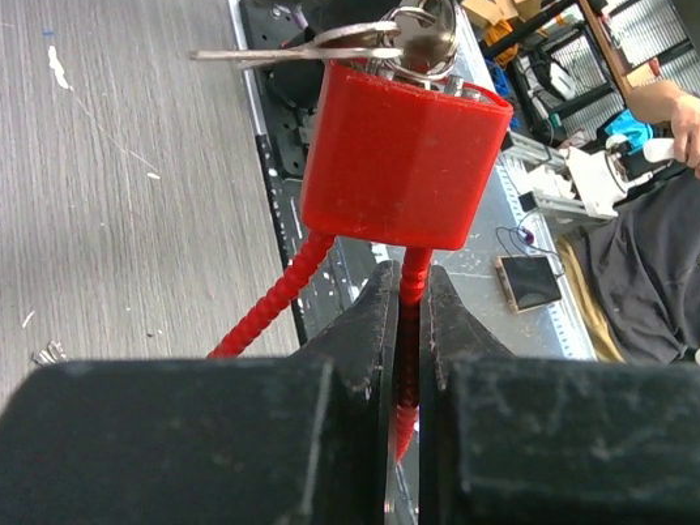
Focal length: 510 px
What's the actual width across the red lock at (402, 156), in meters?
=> Approximately 0.032m.
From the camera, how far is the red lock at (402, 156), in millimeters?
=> Approximately 89mm.
